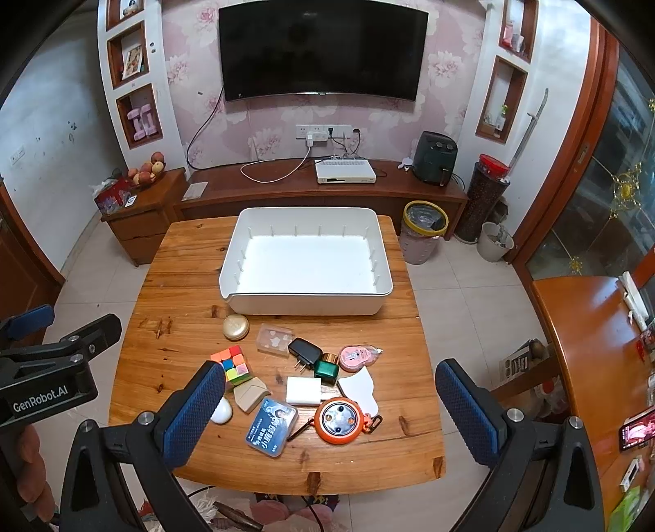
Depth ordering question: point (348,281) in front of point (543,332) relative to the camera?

Yes.

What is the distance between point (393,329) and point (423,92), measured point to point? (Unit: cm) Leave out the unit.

143.8

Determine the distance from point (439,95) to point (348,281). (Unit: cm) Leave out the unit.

141.7

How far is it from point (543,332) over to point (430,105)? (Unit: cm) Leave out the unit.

160.1

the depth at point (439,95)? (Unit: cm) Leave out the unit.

108.7

